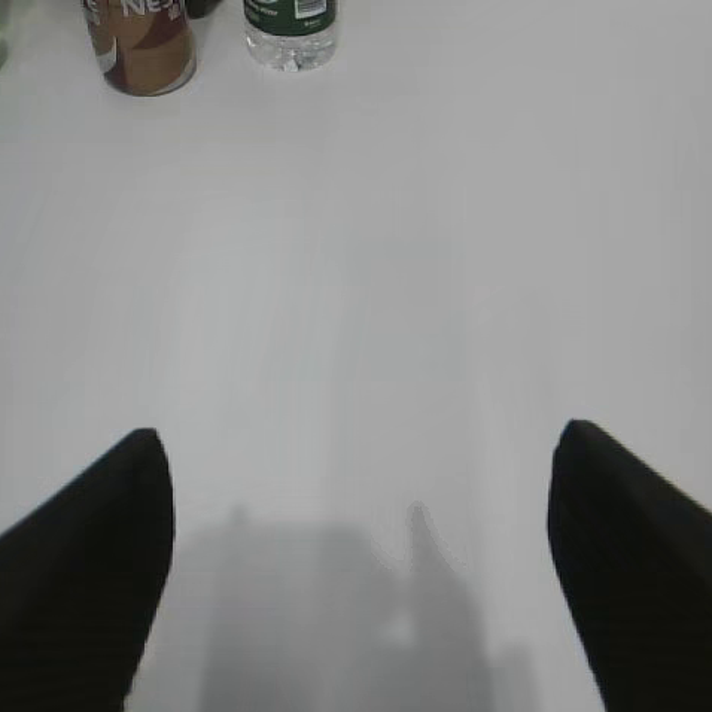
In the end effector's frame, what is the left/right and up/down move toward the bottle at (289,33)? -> Left: 32 mm, up: 57 mm
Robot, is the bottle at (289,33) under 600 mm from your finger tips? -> Yes
